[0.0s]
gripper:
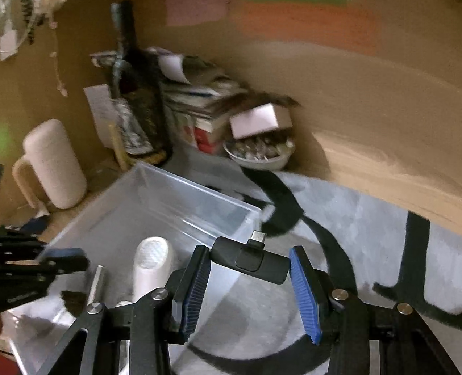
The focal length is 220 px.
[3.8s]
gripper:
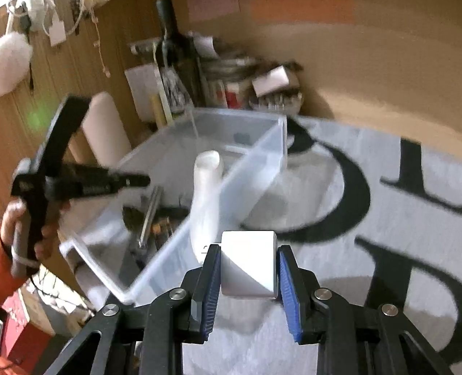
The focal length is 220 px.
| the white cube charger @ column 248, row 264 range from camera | 11 centimetres |
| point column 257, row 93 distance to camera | 41 centimetres |
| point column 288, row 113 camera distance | 39 centimetres |
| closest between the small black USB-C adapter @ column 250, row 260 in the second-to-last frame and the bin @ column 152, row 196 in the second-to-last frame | the small black USB-C adapter |
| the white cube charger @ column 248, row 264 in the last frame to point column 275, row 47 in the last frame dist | 45 centimetres |
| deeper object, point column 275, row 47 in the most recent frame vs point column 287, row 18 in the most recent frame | point column 275, row 47 in the most recent frame |
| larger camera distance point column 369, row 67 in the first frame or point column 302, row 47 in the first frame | point column 302, row 47 in the first frame |
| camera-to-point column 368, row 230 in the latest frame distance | 20 centimetres |
